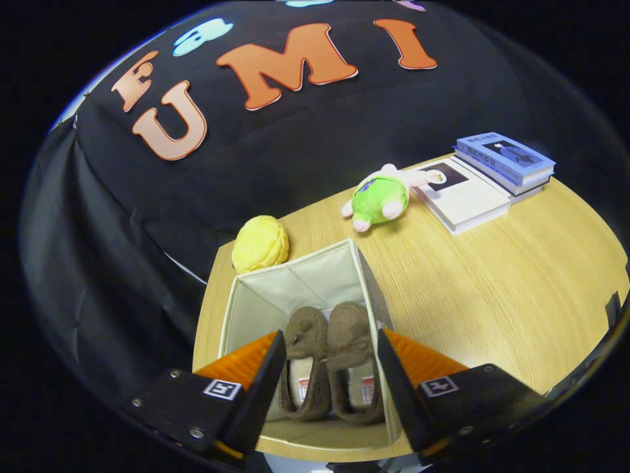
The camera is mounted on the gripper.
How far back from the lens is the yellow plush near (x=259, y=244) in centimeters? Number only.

49.0

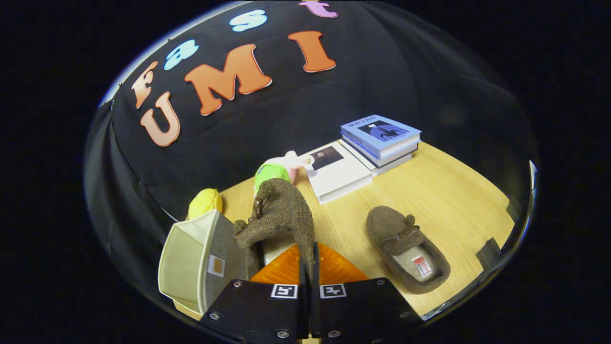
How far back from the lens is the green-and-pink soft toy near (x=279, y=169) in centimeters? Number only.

43.1

